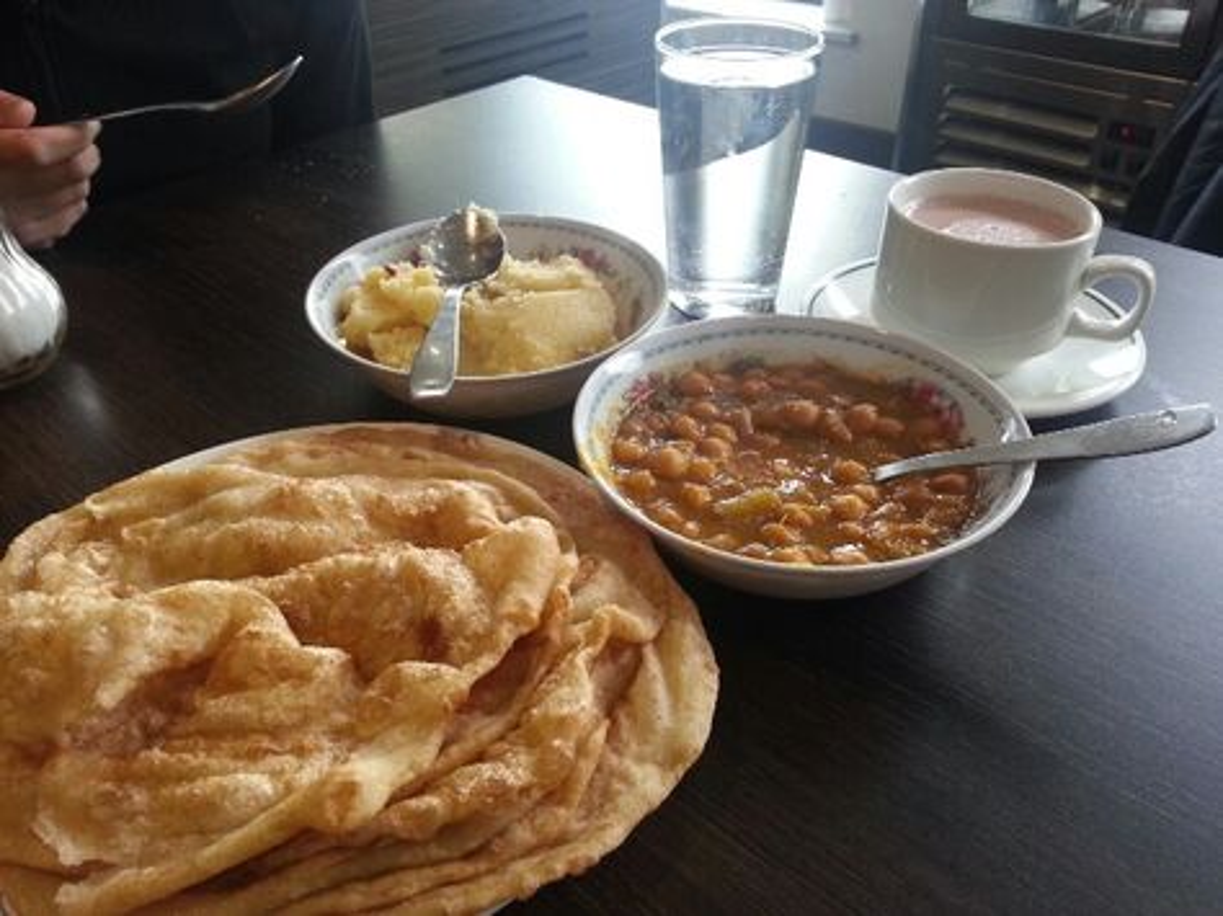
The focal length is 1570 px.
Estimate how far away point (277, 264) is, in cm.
75.8
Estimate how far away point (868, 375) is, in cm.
59.6
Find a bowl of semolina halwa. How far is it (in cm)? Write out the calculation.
Location: (499, 313)
Opposite edges: (308, 321), (664, 303)
Size in pixels = √((664 − 308)² + (321 − 303)²) = 356 px
Real size ≈ 14.3 cm
Depth = focal length × real size ÷ size in pixels = 1570 × 14.3 ÷ 356 = 63.1 cm
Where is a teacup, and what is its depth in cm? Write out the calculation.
Location: (997, 267)
Opposite edges: (881, 246), (1154, 292)
Size in pixels = √((1154 − 881)² + (292 − 246)²) = 277 px
Real size ≈ 11.0 cm
Depth = focal length × real size ÷ size in pixels = 1570 × 11.0 ÷ 277 = 62.3 cm
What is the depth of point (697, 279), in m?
0.698
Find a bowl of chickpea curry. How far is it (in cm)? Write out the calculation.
Location: (795, 450)
Opposite edges: (574, 424), (1028, 481)
Size in pixels = √((1028 − 574)² + (481 − 424)²) = 458 px
Real size ≈ 16.6 cm
Depth = focal length × real size ÷ size in pixels = 1570 × 16.6 ÷ 458 = 56.9 cm
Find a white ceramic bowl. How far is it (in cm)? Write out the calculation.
Location: (801, 347)
Opposite edges: (579, 403), (1033, 465)
Size in pixels = √((1033 − 579)² + (465 − 403)²) = 458 px
Real size ≈ 17.0 cm
Depth = focal length × real size ÷ size in pixels = 1570 × 17.0 ÷ 458 = 58.3 cm
